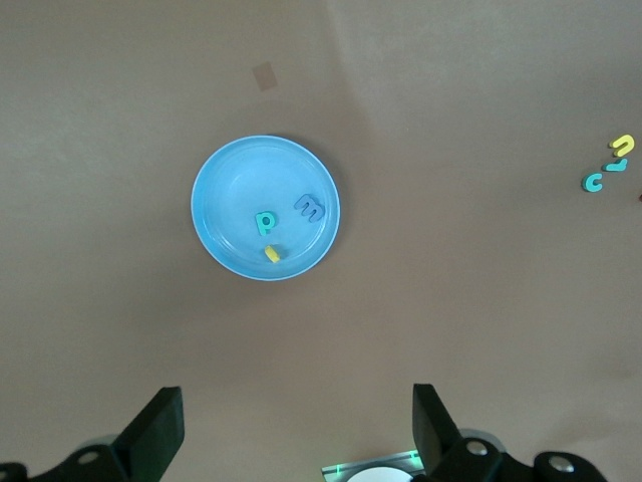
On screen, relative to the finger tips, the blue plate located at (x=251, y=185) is higher.
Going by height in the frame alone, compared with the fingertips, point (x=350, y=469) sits lower.
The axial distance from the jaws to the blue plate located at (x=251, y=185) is 37.3 cm.
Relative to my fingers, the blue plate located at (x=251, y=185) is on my left.
